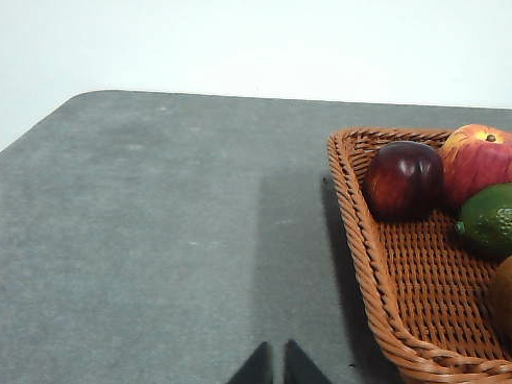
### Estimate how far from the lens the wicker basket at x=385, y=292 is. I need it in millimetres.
231mm

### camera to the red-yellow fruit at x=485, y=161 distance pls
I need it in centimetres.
36.0cm

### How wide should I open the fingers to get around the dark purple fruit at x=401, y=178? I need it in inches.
2.4in

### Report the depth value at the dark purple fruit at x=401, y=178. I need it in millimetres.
363mm

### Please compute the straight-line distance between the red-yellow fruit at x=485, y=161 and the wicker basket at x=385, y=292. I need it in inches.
7.4in

